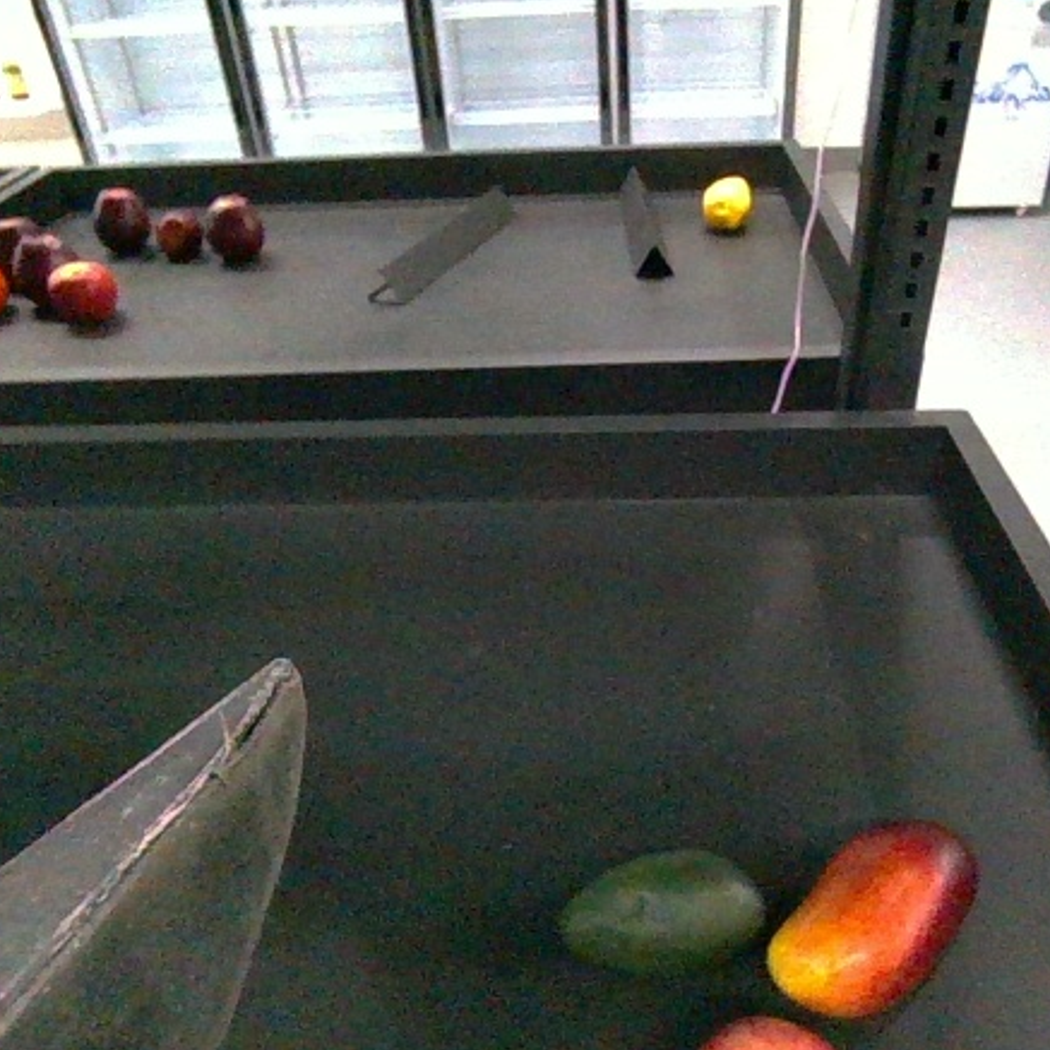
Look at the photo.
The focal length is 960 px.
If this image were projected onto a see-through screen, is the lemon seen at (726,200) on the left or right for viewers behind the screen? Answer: Left
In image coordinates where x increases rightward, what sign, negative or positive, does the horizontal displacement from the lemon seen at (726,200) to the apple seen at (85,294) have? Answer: Negative
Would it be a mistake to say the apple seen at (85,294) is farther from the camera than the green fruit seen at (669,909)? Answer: No
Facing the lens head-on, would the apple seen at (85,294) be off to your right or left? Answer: Right
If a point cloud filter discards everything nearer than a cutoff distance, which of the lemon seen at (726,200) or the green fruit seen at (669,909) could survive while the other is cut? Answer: The lemon
